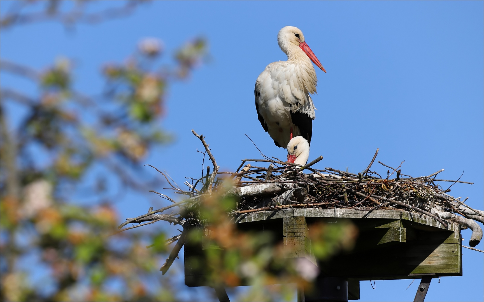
What's the distance to the wooden platform from the camera position? Use m.
Roughly 4.31 meters.

Quick question, how long is the wooden platform? Use m.
Roughly 1.23 meters.

Find the depth of the dry stick at 408,206. Use m.
Roughly 4.07 meters.

